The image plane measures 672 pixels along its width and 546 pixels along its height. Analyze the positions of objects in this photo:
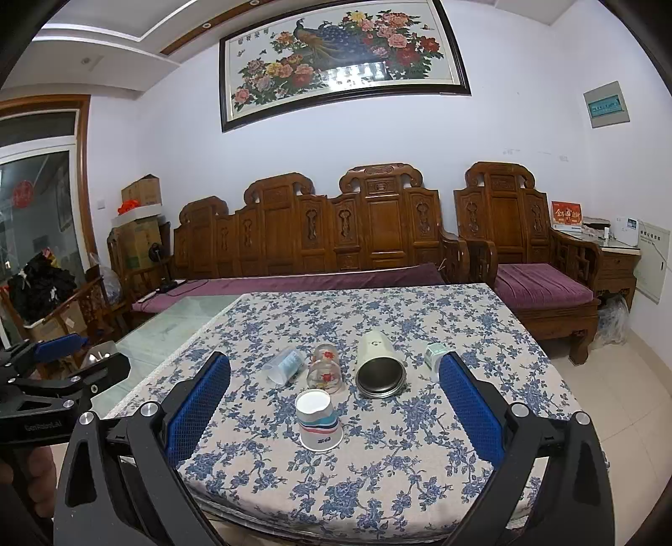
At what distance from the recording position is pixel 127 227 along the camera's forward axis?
5.306ft

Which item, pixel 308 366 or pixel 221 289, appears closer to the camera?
pixel 308 366

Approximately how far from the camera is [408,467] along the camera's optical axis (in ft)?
0.95

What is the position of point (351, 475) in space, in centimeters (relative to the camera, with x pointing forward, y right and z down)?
(29.2, 2.4, 27.2)

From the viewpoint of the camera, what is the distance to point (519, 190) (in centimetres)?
128.8

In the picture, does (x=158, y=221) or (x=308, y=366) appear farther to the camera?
(x=158, y=221)

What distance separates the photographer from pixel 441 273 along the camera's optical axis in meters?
1.34

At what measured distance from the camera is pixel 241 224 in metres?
1.79

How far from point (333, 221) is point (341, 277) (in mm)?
385

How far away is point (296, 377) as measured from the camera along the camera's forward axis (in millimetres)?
528

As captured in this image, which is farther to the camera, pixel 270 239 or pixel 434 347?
pixel 270 239

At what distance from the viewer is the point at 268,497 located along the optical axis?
258mm

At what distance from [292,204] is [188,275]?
110.1 centimetres

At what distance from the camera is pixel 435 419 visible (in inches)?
14.41

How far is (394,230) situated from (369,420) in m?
1.31

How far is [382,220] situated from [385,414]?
1.32 m

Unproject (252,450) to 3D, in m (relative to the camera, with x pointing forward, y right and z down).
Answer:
(0.341, -0.134, 0.272)
